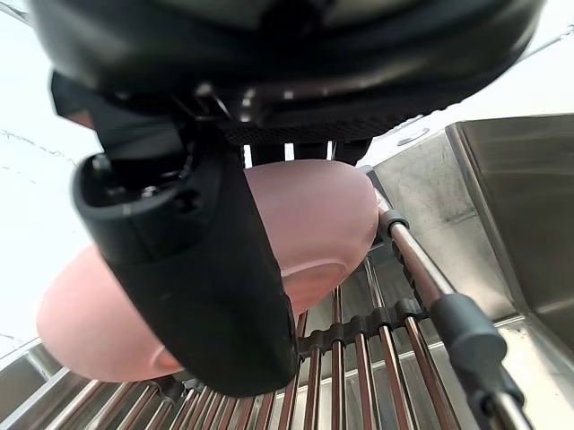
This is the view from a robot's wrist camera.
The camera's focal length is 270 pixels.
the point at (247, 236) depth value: 0.061 m
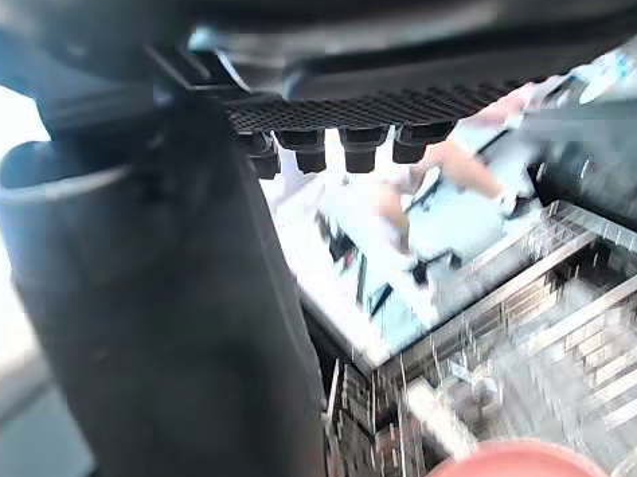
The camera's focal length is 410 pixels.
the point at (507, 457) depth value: 0.303 m
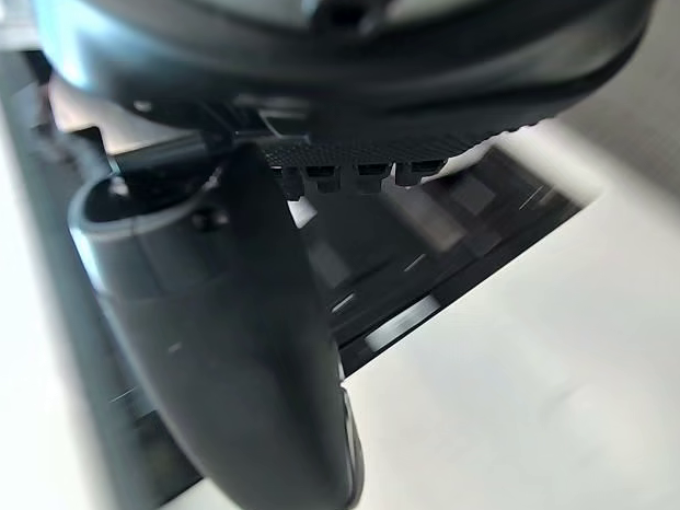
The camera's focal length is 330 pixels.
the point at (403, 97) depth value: 0.050 m
